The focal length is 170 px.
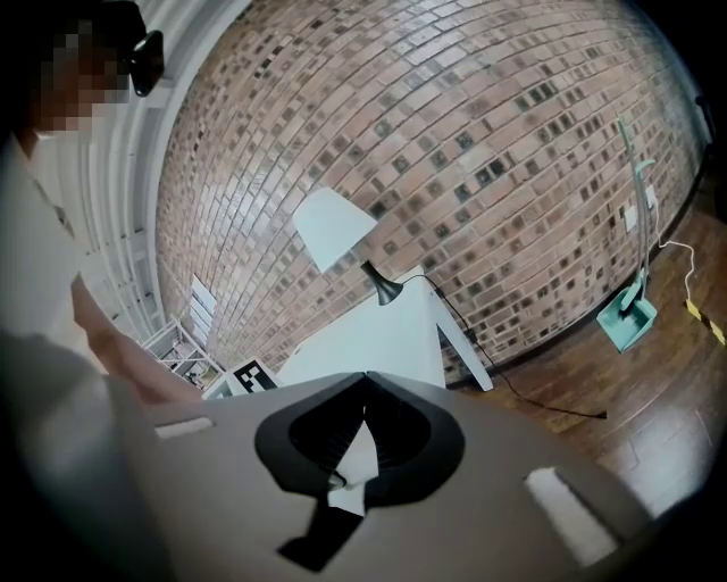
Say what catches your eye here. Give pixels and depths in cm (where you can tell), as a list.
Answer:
- teal broom (628,300)
- white shade (331,226): 39.3 cm

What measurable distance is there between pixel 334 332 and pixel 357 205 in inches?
18.58

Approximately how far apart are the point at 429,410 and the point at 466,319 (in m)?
0.688

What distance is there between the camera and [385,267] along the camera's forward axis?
614 mm

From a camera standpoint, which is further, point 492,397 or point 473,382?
point 473,382

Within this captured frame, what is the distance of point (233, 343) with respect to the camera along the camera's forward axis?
4.133 feet

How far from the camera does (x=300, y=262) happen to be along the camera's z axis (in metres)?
0.688

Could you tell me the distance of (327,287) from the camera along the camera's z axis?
715mm

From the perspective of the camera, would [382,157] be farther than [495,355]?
No

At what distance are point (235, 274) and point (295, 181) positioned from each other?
64.2 cm

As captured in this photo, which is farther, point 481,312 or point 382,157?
point 481,312

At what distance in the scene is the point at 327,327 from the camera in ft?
2.563

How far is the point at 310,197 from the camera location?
38.0 cm

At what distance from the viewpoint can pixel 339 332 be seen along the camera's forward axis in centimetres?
61.9

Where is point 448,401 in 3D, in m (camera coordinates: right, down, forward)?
(0.039, 0.053, 0.068)

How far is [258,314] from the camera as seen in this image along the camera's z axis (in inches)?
36.89

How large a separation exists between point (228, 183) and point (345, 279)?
0.702 m

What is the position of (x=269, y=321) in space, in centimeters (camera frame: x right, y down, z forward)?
(-57.3, 18.8, 93.8)
